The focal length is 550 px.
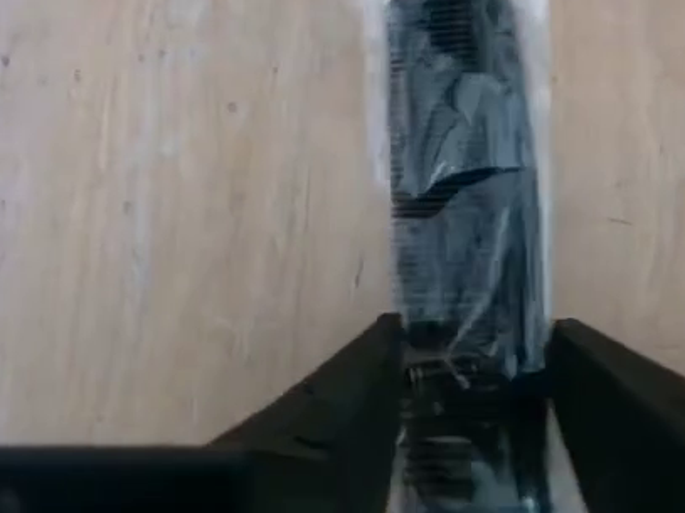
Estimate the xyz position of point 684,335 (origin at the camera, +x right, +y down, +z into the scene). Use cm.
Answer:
(6.5, 1.5, 9.6)

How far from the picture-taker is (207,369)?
0.107 m

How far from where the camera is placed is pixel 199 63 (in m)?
0.111

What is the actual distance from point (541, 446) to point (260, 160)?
0.243ft

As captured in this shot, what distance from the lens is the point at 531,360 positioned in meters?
0.092

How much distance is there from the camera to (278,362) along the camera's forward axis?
0.106 m

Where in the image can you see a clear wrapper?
[460, 158]

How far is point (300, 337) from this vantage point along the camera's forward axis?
105 millimetres

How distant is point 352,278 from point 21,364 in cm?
6.5

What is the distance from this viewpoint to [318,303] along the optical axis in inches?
4.15

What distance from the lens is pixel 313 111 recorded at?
10.7cm

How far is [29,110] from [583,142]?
10.8 cm

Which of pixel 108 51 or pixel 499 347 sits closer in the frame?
pixel 499 347

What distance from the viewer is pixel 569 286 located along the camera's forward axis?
9.9 cm

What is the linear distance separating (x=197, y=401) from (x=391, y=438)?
4.0 cm

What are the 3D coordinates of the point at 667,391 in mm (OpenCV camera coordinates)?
(43, 18, 66)
